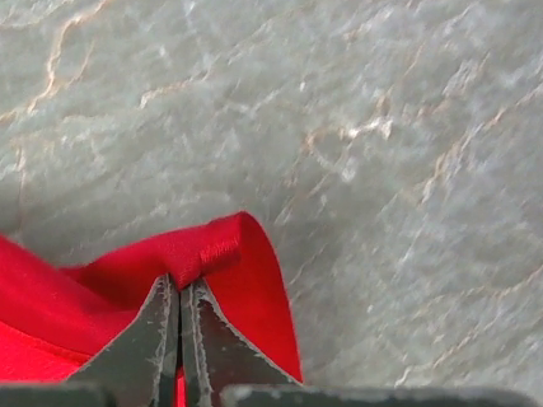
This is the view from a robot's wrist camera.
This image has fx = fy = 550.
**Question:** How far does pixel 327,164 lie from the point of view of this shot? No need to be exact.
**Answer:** I'd say 25 cm.

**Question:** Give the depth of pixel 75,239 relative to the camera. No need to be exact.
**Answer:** Pixel 75,239 sits about 24 cm away.

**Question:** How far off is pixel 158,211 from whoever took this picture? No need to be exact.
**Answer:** It's roughly 25 cm from the lens.

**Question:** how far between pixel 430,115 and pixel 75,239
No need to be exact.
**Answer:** Just about 17 cm.

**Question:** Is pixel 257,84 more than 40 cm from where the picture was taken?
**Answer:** No

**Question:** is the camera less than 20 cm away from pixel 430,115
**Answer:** No

